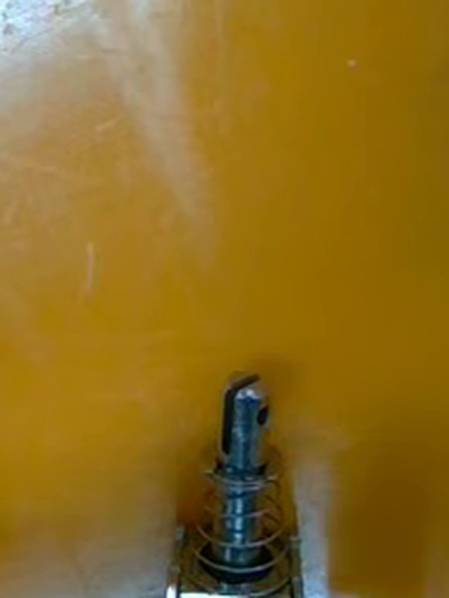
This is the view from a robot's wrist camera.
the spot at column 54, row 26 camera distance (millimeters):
95
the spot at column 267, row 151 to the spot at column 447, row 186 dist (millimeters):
20
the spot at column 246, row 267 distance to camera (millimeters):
103
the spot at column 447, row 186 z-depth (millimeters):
99
